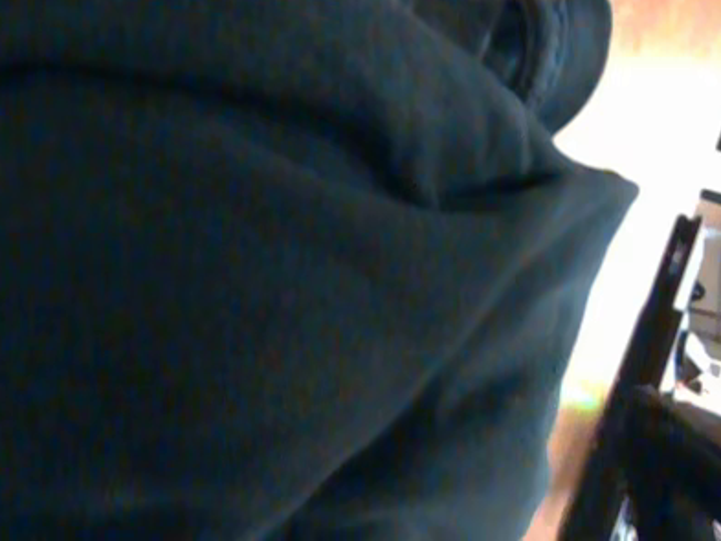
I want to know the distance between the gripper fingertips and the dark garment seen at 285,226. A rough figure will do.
4 cm

